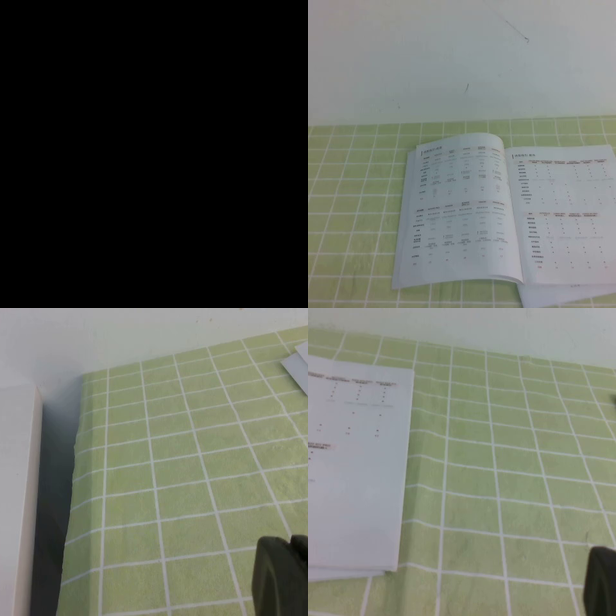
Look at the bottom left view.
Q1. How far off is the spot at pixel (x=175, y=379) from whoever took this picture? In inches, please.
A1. 21.4 in

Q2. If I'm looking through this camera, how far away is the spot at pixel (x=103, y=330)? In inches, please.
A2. 22.2 in

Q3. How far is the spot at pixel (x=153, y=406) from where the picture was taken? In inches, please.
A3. 19.5 in

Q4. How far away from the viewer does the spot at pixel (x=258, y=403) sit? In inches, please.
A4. 18.3 in

